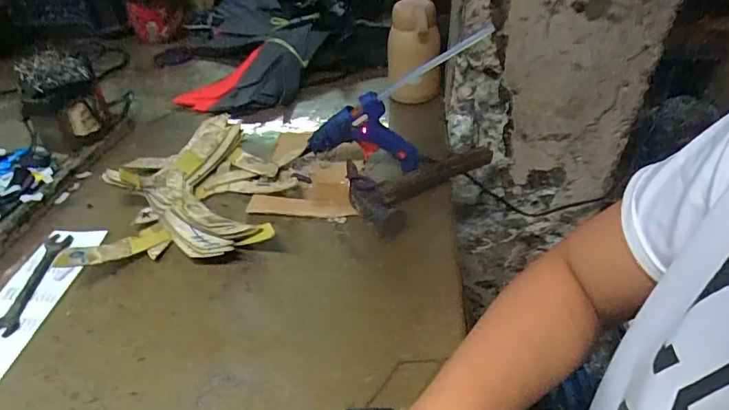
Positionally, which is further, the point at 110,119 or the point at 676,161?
the point at 110,119

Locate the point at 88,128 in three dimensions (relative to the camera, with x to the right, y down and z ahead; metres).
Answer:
(-0.348, -0.096, 0.598)

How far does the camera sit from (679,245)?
0.265 metres

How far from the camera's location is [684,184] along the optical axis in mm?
272

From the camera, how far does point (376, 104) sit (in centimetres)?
52.7

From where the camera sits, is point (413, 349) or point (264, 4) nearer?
point (413, 349)

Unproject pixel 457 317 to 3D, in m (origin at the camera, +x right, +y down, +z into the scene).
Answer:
(0.079, 0.096, 0.405)

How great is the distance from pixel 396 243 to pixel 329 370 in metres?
0.156

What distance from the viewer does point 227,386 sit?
361 millimetres

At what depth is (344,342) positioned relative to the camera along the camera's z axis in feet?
1.293

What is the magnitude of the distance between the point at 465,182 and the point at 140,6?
2.517 feet

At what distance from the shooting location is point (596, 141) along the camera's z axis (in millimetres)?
565

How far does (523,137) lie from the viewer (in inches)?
22.37

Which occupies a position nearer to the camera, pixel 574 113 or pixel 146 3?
pixel 574 113

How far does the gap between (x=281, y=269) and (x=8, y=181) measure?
1.140 feet

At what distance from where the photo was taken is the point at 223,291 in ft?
1.433

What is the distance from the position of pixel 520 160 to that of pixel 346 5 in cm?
50.9

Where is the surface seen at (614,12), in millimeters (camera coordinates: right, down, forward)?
(250, -192, 474)

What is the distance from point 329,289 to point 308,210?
11.1cm

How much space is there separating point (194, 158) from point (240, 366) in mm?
294

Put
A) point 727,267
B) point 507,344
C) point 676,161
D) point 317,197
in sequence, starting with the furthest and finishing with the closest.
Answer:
1. point 317,197
2. point 507,344
3. point 676,161
4. point 727,267

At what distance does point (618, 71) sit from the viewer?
510 mm

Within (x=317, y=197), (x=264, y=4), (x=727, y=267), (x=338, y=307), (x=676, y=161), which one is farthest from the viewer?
(x=264, y=4)
